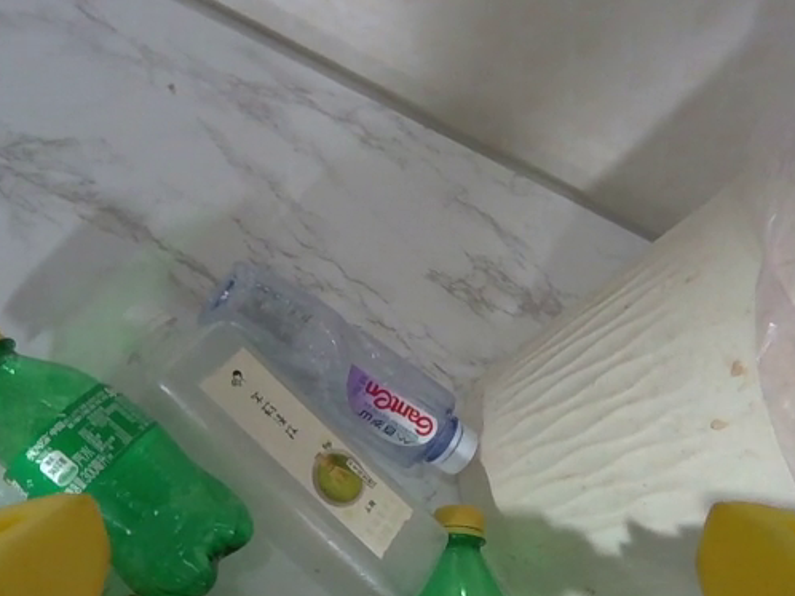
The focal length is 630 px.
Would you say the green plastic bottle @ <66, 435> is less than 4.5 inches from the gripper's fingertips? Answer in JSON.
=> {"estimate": false}
